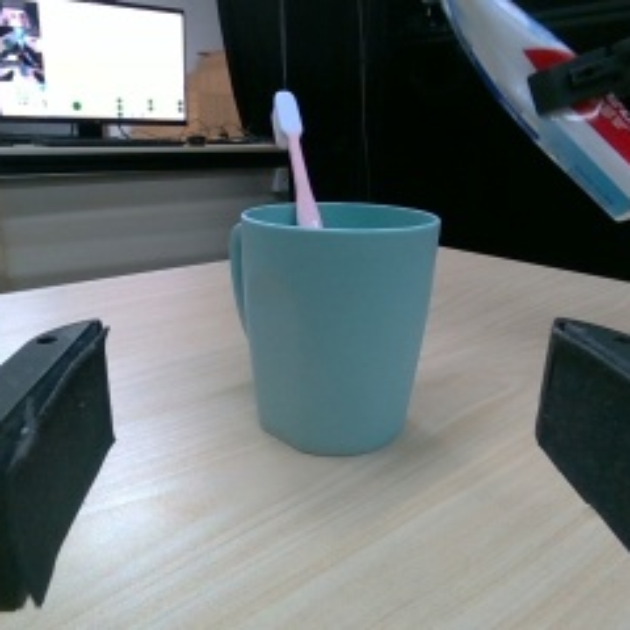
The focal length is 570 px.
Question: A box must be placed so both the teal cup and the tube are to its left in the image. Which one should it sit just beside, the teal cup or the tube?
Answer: the tube

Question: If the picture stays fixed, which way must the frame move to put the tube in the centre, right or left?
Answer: right

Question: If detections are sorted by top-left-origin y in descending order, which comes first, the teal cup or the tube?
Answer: the teal cup

